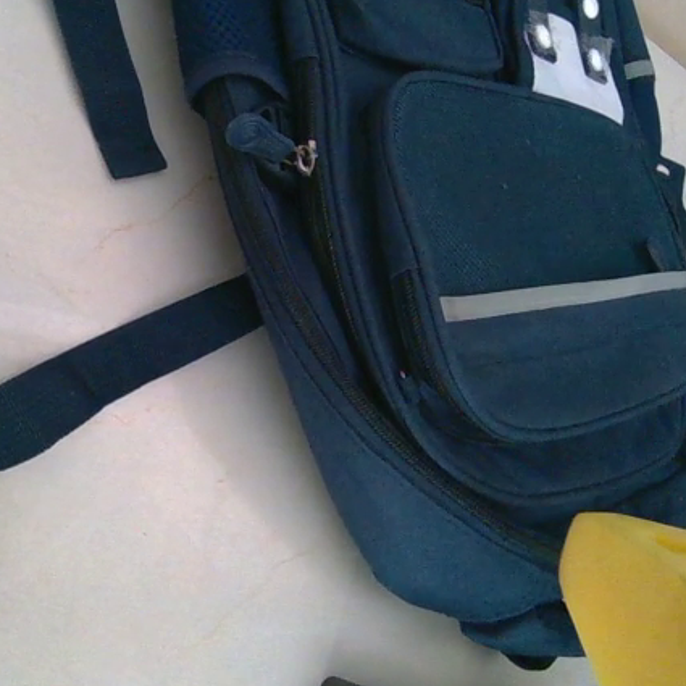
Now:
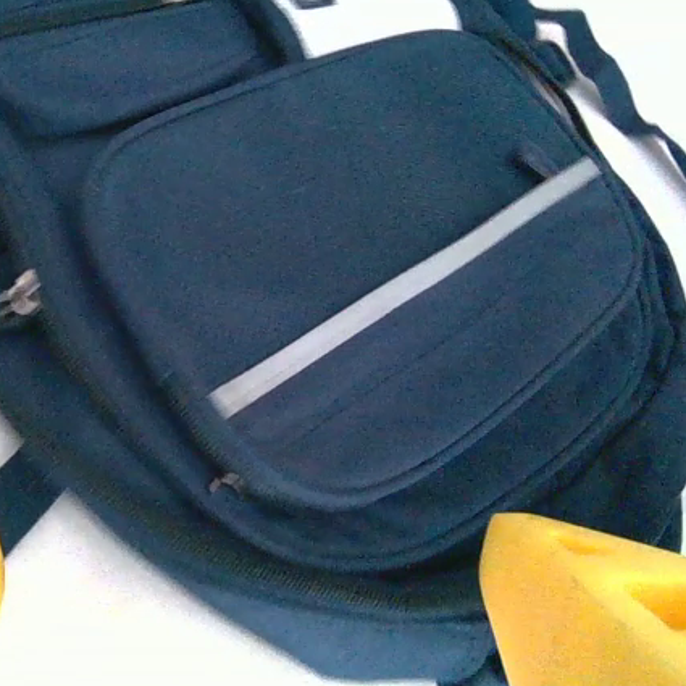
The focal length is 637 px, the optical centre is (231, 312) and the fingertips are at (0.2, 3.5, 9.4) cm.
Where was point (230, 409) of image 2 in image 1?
[446, 317]
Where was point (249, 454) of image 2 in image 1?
[453, 357]
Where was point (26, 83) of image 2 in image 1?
out of view
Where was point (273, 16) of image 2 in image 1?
[521, 46]
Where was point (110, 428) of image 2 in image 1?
[331, 296]
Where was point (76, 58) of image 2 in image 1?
out of view
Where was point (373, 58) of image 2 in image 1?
[572, 116]
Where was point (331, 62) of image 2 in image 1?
[548, 102]
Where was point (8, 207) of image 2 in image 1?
[318, 83]
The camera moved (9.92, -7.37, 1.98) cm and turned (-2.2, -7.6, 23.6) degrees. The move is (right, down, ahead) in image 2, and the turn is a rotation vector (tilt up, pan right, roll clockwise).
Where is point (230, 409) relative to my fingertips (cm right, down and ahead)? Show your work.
In image 1: (446, 317)
Lens distortion: small
With the camera's turn undone = (446, 317) rotated by (2.2, 7.6, -23.6) degrees = (521, 183)
Parallax in x = 521 − 230 = 291 px
Pixels from centre = 521 − 231 = 290 px
Depth = (focal length × move right − pixels from centre × move ahead) / parallax = (637 × 9.92 − 290 × 1.98) / 291 = (6319.04 − 574.2) / 291 = 5744.84 / 291 = 19.7 cm
Right of the camera = (x − centre x) × depth / focal length = (230 − 231) × 19.7 / 637 = 0.0 cm
Down from the camera = (y − centre y) × depth / focal length = (409 − 312) × 19.7 / 637 = 3.0 cm
From the fingertips = (right, down, depth) − fingertips = (0.0, 3.0, 19.7) − (0.2, 3.5, 9.4) = (-0.2, -0.5, 10.3) cm
Between the fingers? no
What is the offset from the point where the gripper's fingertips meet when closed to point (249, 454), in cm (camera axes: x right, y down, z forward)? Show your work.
In image 1: (453, 357)
Lens distortion: small
With the camera's turn undone = (453, 357) rotated by (2.2, 7.6, -23.6) degrees = (545, 219)
Parallax in x = 545 − 249 = 296 px
Pixels from centre = 545 − 231 = 314 px
Depth = (focal length × move right − pixels from centre × move ahead) / parallax = (637 × 9.92 − 314 × 1.98) / 296 = (6319.04 − 621.72) / 296 = 5697.32 / 296 = 19.2 cm
Right of the camera = (x − centre x) × depth / focal length = (249 − 231) × 19.2 / 637 = 0.5 cm
Down from the camera = (y − centre y) × depth / focal length = (454 − 312) × 19.2 / 637 = 4.3 cm
From the fingertips = (right, down, depth) − fingertips = (0.5, 4.3, 19.2) − (0.2, 3.5, 9.4) = (0.3, 0.8, 9.8) cm
Between the fingers? no
